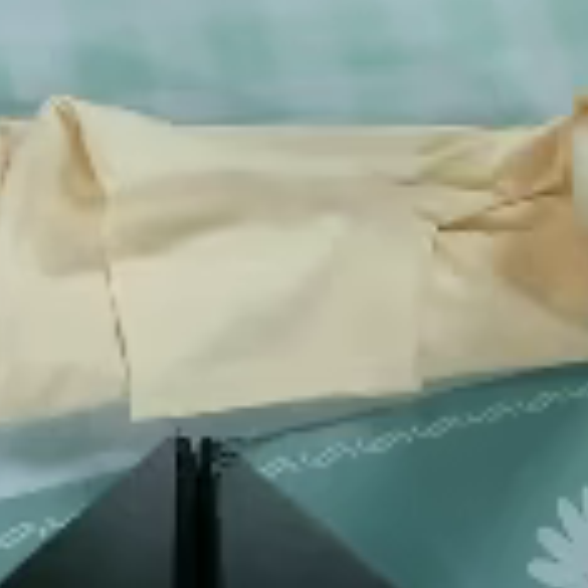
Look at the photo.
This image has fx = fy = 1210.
Input: is the spot at pixel 12,384 nearer to camera compared to the spot at pixel 288,32
1) Yes
2) No
Output: 1
Input: Work out whether the spot at pixel 118,449 or the spot at pixel 515,359 is the more distant one.
1) the spot at pixel 118,449
2) the spot at pixel 515,359
Output: 2
Input: How long would a straight line from the spot at pixel 183,47 to the spot at pixel 288,32 be?
1) 12.8 centimeters
2) 6.6 centimeters
Output: 2
Input: Tell me the distance between the camera and the spot at pixel 434,77.
1) 137.1 centimeters
2) 72.4 centimeters
Output: 2
Input: Is distance camera to the spot at pixel 469,2 smaller than 170 centimeters?
1) Yes
2) No
Output: 1
Input: depth from camera for the spot at pixel 183,47
1) 31.5 centimeters
2) 15.0 centimeters
3) 66.3 centimeters
Output: 3
